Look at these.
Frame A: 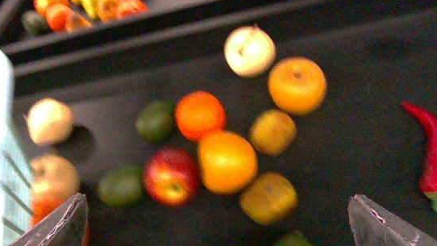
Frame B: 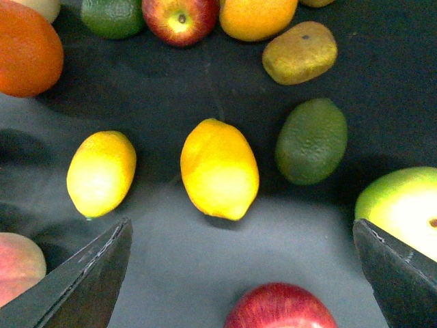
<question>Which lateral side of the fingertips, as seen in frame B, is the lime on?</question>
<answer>Right</answer>
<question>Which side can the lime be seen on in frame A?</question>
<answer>Left</answer>
